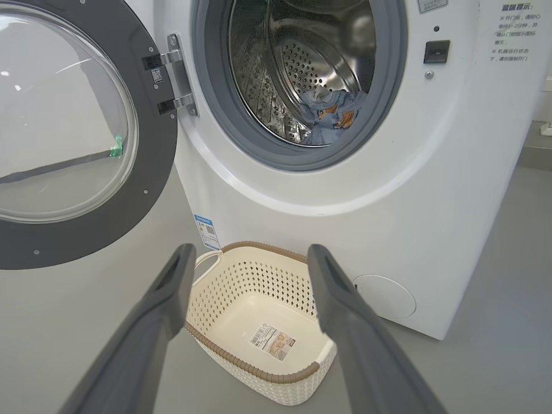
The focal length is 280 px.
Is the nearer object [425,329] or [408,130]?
[408,130]

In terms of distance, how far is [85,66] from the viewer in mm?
361

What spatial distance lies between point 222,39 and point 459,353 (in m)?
0.644

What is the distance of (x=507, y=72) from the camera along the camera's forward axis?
0.872 feet

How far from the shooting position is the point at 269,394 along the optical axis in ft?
1.327

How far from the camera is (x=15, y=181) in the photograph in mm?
347

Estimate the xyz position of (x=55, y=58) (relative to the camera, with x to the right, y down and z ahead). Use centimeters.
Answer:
(-28.8, -19.5, 33.1)

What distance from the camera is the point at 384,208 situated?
0.405 m

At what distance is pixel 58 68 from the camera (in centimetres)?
33.8

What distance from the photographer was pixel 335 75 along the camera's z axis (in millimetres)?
674

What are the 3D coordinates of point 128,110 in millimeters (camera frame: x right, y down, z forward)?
(-235, -154, 424)

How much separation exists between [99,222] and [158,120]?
0.201 m

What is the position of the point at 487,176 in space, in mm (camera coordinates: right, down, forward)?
(221, -33, 321)

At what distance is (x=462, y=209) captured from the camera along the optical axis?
35.4cm

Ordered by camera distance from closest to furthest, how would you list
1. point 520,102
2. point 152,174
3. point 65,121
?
point 520,102, point 65,121, point 152,174

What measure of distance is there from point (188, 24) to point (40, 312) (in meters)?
0.736

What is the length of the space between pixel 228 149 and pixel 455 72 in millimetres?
355

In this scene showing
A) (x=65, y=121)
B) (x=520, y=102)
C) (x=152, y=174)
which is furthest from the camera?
(x=152, y=174)

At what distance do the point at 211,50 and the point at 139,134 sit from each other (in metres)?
0.181

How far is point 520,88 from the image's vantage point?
267 millimetres

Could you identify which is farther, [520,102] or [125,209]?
[125,209]

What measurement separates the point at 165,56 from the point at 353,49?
0.413 m
